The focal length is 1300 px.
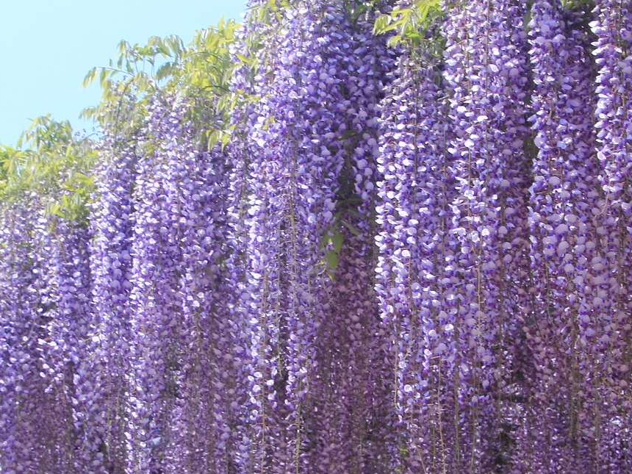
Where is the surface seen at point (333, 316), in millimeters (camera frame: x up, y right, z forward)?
(-353, 75, 5795)

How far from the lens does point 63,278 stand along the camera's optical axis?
738 cm

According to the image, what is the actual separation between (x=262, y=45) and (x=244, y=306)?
1171 mm

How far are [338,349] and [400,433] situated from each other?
675mm

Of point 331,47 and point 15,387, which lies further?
point 15,387

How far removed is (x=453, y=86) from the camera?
506 cm

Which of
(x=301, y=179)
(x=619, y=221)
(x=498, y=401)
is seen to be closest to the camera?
(x=619, y=221)

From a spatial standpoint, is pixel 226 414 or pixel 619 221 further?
pixel 226 414

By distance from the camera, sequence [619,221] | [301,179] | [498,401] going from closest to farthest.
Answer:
[619,221] → [301,179] → [498,401]

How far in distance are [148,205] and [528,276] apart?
7.32 ft

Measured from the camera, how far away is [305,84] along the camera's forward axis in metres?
5.66

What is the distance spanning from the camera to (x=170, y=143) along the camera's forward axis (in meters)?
6.43

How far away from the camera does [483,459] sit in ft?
20.9

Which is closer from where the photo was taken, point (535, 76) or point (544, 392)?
point (535, 76)

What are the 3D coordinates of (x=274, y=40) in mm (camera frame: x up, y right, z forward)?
(870, -187, 5817)

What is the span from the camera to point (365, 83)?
5725mm

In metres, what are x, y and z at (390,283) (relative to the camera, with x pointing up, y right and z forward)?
(-0.19, 0.30, 5.29)

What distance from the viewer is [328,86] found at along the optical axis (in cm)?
571

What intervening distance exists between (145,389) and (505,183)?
248 cm

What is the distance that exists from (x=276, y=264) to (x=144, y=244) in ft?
3.35

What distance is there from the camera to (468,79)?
5.02 m

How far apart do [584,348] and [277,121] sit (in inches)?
68.5

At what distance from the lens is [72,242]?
7455 mm
